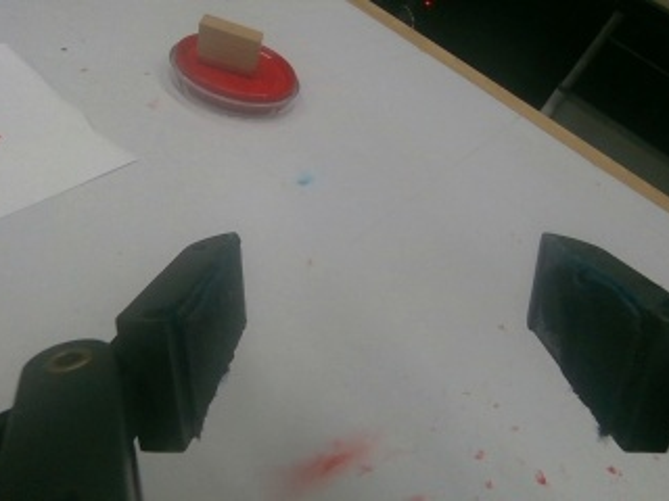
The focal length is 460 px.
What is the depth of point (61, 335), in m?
0.152
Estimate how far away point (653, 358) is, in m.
0.066
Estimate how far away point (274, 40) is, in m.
0.359
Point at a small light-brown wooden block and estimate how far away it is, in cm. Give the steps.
Location: (228, 42)
Edges: (200, 36), (258, 54)
Apparent size = √((258 − 200)² + (54 − 36)²) = 61 px
Physical size ≈ 3.4 cm
Distance from the camera = focal length × physical size / apparent size = 460 × 3.4 / 61 = 25.6 cm
